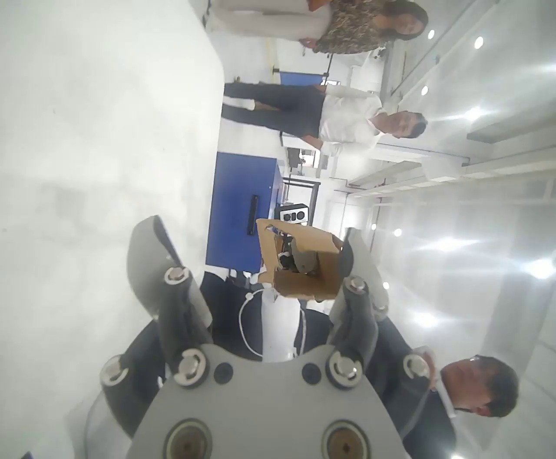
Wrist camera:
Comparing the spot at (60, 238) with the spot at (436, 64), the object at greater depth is the spot at (436, 64).
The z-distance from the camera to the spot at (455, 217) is 4.0 m.
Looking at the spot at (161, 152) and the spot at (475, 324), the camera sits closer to the spot at (161, 152).
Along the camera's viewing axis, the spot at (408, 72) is 4.5 m out.
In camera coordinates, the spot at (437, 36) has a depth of 3.5 m.
